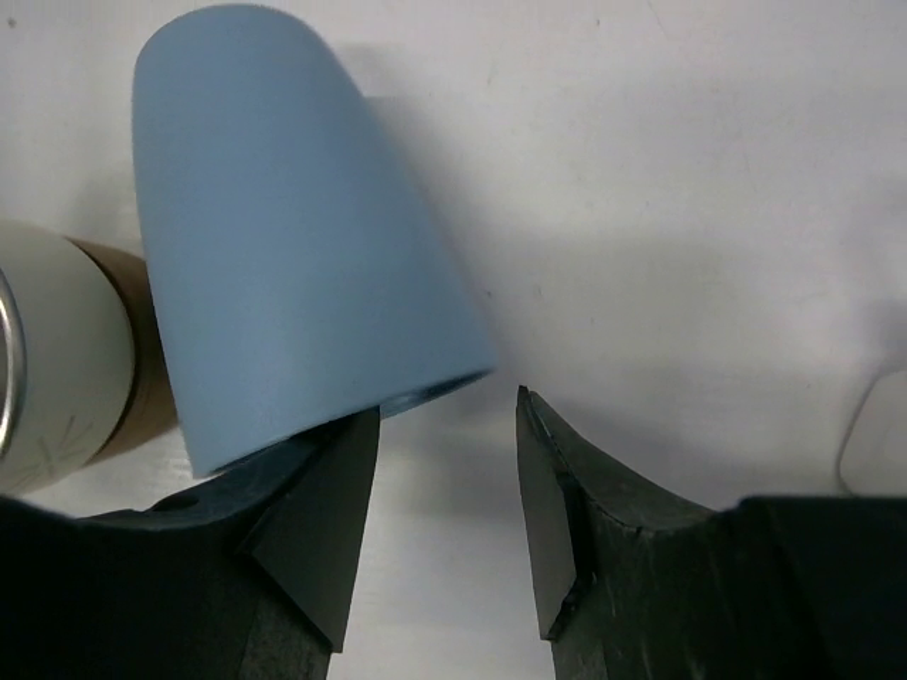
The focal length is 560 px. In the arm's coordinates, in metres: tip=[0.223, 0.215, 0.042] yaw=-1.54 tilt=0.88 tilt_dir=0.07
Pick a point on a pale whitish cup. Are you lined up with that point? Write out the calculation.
Pale whitish cup: pixel (67, 354)
Spot straight below the gripper: (455, 393)
Error right in the picture: about -0.079 m
Error up in the picture: about 0.014 m
Picture right, in the arm's axes = (cos(yaw), sin(yaw)) = (cos(-1.54), sin(-1.54)) = (0.031, -1.000)
Picture up, in the arm's axes = (-sin(yaw), cos(yaw)) = (1.000, 0.031)
Move = error right * picture right + error up * picture up = -0.079 * (0.031, -1.000) + 0.014 * (1.000, 0.031) = (0.012, 0.079) m
Goal = tip + move = (0.223, 0.215) + (0.012, 0.079) = (0.235, 0.294) m
Length of the move = sqrt(0.012^2 + 0.079^2) = 0.080 m
Lined up (within 0.02 m)? 0.080 >= 0.02, so no
